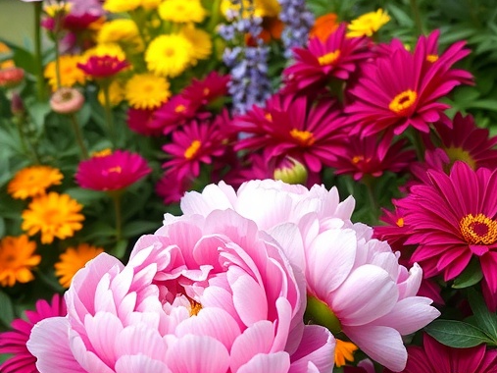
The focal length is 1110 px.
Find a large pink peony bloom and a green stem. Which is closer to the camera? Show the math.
Large pink peony bloom: pixel (187, 354), depth ≈ 45.9 cm
Green stem: pixel (38, 52), depth ≈ 107.5 cm
Depths: 45.9 < 107.5
Answer: large pink peony bloom
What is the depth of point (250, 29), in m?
1.00
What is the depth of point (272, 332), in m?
0.47
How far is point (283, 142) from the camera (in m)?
0.73
